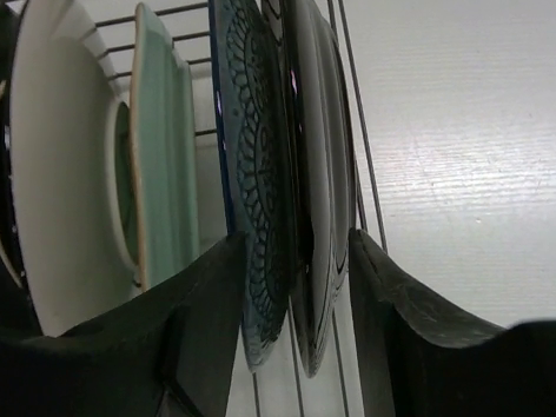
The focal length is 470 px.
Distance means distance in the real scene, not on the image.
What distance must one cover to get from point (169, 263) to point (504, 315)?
0.820ft

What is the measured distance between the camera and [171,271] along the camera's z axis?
196 millimetres

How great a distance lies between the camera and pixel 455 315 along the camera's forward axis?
80 mm

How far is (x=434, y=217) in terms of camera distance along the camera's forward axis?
344 millimetres

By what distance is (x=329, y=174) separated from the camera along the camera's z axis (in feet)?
0.482

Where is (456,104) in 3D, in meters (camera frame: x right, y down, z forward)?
(0.141, -0.082, 0.354)

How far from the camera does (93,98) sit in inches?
9.13

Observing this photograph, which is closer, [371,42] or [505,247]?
[505,247]

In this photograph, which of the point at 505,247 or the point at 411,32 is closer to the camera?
the point at 505,247

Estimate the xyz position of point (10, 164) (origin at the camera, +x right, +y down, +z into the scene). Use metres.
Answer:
(-0.092, -0.015, 0.166)

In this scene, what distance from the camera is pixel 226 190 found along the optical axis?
0.150 meters

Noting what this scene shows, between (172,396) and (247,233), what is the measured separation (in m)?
0.088

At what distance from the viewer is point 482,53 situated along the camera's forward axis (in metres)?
0.357

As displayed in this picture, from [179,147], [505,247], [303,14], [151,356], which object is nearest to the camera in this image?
[151,356]

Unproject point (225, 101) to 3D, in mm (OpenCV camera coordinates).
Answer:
(-17, -34, 149)

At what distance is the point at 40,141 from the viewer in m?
0.181

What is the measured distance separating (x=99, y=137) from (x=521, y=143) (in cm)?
29.4

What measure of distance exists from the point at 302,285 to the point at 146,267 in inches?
2.46

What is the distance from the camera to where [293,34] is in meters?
0.142

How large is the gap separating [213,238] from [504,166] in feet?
0.751

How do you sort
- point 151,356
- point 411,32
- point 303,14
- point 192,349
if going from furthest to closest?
point 411,32
point 303,14
point 192,349
point 151,356

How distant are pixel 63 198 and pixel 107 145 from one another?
5.4 cm

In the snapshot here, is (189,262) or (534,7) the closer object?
(189,262)
